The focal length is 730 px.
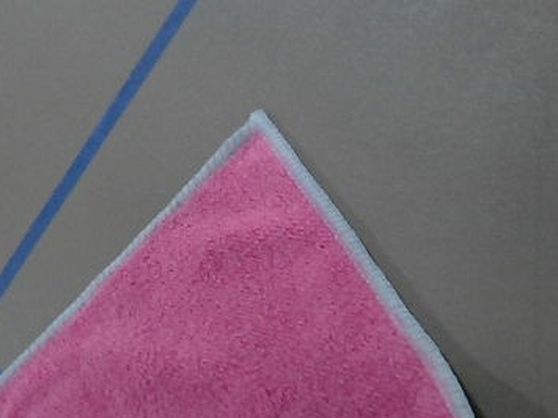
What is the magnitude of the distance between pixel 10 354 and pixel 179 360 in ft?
0.38

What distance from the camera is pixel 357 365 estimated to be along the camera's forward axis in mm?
242

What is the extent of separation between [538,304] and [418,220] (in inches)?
1.96

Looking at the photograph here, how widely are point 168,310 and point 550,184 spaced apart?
15.7 centimetres

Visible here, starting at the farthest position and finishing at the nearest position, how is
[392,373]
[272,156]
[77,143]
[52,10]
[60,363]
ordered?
[52,10] → [77,143] → [60,363] → [272,156] → [392,373]

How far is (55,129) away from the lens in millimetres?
381

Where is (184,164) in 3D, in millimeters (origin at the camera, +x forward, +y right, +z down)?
(320, -41, -19)

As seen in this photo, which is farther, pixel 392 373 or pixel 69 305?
pixel 69 305

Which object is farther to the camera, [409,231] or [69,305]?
[69,305]

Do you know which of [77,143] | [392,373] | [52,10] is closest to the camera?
[392,373]

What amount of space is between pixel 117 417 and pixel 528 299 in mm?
170

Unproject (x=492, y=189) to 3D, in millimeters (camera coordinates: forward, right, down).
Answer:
(236, 70, -6)

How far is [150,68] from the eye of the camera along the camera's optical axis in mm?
352

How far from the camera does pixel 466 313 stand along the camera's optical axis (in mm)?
229

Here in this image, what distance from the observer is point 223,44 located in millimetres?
327

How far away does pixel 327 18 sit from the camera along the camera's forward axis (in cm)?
29.7

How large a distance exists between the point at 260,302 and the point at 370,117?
0.08 meters

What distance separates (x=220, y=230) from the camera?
29.6 centimetres

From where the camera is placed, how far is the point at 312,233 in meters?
0.27

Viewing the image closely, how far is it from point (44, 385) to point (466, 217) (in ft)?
0.67

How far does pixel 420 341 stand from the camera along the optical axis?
0.23 meters

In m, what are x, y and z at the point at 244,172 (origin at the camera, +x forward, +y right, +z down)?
(0.300, -0.014, -0.015)

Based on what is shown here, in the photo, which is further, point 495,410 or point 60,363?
point 60,363
